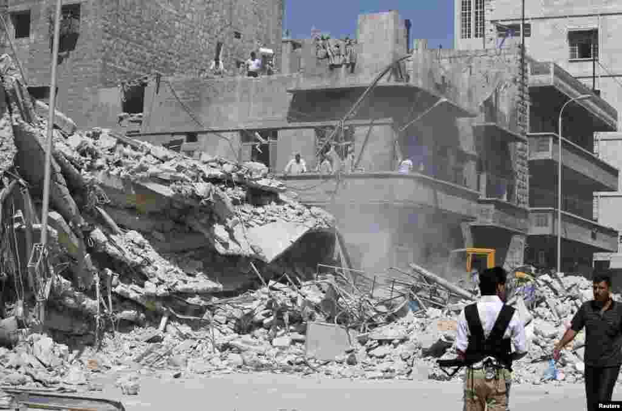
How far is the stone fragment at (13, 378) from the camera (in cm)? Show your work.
Endpoints: (0, 379), (28, 379)
Real size ≈ 42.1 cm
Size in the image = 28 - 0 = 28 px
Focal length ≈ 1140 px
Distance from the camera = focal length * real size / size in the image = 1140 * 42.1 / 28 = 1714.1 cm
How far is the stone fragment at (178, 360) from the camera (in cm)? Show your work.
Endpoints: (168, 360), (186, 360)
Real size ≈ 34.8 cm
Size in the image = 186 - 168 = 18 px
Distance from the camera = focal length * real size / size in the image = 1140 * 34.8 / 18 = 2204.0 cm
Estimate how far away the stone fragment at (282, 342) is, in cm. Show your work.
Endpoints: (272, 342), (291, 340)
Real size ≈ 39.4 cm
Size in the image = sqrt((291 - 272)^2 + (342 - 340)^2) = 19 px
Distance from the camera = focal length * real size / size in the image = 1140 * 39.4 / 19 = 2364.0 cm
